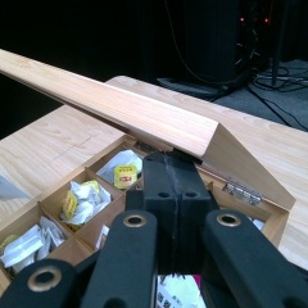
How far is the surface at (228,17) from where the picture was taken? I'd say 147.3 cm.
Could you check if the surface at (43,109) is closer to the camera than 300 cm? Yes
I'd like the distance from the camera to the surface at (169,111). Maybe 8.7 cm.
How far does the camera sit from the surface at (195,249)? It's about 8.0 cm away.
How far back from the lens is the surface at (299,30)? Depth: 199.5 cm.
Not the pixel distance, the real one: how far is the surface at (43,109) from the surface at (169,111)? 117.8 cm or so.
